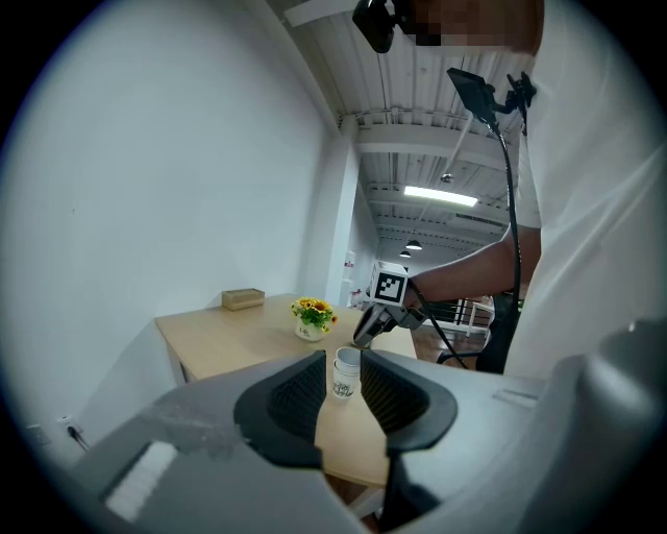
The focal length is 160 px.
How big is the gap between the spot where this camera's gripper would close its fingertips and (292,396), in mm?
54

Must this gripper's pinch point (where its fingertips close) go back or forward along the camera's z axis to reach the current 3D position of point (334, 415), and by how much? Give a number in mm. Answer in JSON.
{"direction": "forward", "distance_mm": 161}

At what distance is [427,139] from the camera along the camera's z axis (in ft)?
4.327

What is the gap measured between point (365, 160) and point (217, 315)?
9.283ft

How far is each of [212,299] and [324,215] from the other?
1217mm

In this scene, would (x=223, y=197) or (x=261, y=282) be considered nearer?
(x=223, y=197)

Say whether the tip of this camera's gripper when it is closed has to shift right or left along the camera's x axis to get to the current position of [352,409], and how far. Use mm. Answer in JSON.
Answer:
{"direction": "right", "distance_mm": 30}

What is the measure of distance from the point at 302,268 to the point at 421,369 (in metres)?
1.510

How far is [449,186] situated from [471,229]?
1961mm

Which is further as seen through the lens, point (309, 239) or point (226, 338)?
point (309, 239)

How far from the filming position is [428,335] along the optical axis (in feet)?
9.568

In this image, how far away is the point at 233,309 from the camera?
742 millimetres

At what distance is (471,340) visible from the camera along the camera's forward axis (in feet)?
8.859

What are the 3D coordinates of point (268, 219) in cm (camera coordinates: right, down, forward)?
(-46.6, -34.1, 100.5)

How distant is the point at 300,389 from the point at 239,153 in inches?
41.36

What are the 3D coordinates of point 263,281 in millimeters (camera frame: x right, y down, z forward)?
(-526, 87, 1070)

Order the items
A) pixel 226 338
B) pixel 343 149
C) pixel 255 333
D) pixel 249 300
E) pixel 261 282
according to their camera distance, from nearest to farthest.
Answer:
pixel 226 338 < pixel 255 333 < pixel 249 300 < pixel 261 282 < pixel 343 149

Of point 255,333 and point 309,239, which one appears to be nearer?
point 255,333

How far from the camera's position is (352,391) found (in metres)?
0.330

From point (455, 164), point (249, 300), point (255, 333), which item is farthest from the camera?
point (455, 164)

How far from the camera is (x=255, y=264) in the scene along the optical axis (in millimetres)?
981

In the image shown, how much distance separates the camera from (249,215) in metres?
0.855

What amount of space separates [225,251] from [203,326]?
0.418m

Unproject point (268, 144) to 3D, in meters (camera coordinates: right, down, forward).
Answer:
(-0.442, -0.814, 0.820)

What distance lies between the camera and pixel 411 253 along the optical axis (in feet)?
13.759

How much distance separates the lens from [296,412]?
7.1 cm

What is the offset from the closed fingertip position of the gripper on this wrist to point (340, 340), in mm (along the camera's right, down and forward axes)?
(9, 257, 536)
